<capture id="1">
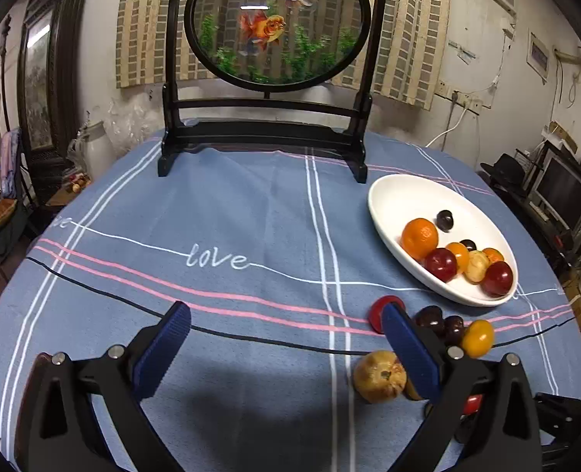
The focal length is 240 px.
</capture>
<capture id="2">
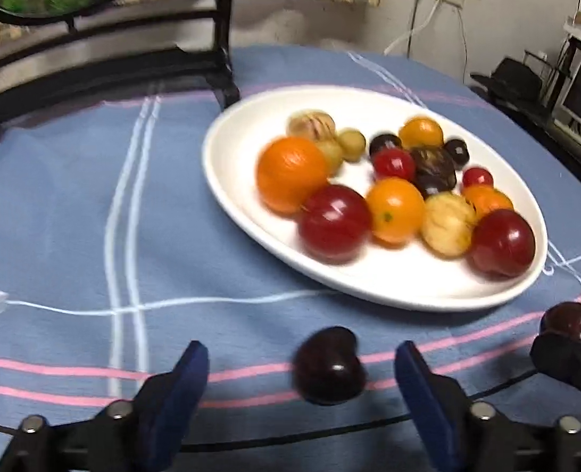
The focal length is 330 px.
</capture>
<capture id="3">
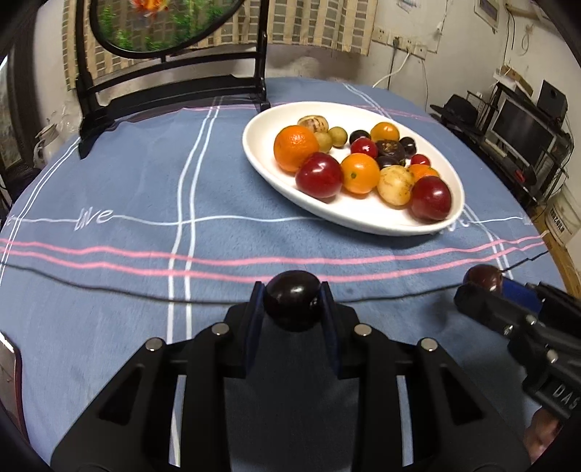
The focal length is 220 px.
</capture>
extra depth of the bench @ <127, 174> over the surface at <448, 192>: 1.9 in
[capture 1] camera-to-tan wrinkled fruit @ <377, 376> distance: 5.2 in
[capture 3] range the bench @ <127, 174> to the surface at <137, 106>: 7.8 in
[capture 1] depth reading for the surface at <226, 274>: 8.1 in
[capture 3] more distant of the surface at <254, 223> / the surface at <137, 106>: the surface at <137, 106>
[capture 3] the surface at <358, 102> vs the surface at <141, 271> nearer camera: the surface at <141, 271>
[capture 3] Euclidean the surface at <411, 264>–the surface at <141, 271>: 8.2 in
